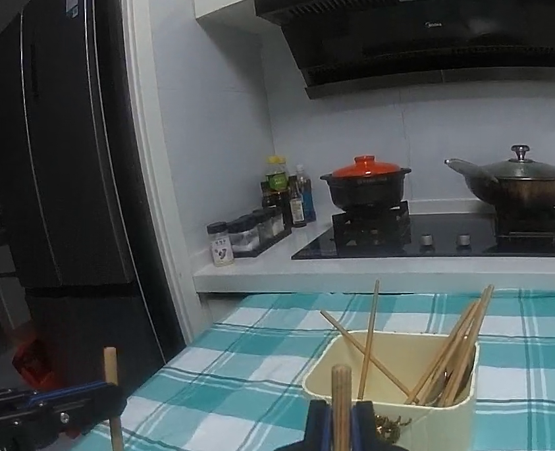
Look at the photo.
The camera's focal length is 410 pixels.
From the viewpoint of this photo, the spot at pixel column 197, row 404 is 55.7 cm away.
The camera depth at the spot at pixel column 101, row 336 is 124.0 cm.
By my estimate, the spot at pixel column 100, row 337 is 124.7 cm from the camera.
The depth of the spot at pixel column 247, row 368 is 64.2 cm.
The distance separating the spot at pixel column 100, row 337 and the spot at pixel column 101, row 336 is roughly 1.1 cm.
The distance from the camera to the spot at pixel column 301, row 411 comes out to 49.9 cm.
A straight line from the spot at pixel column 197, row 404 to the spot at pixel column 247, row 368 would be 11.5 cm long.
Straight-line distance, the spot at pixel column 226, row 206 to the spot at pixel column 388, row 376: 86.5 cm.
